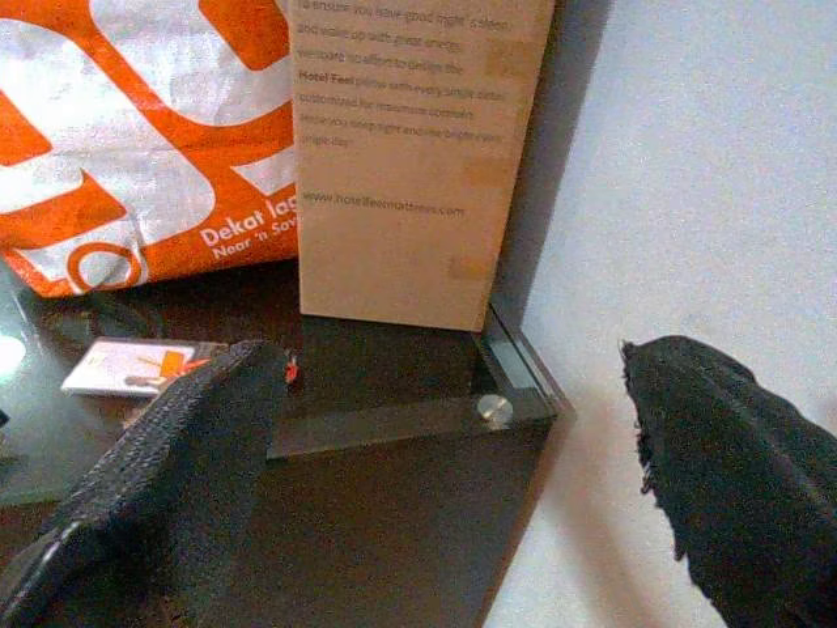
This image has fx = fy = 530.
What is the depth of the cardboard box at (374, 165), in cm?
37.1
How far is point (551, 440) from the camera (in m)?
0.46
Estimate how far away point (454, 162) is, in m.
0.37
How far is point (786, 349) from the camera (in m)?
0.24
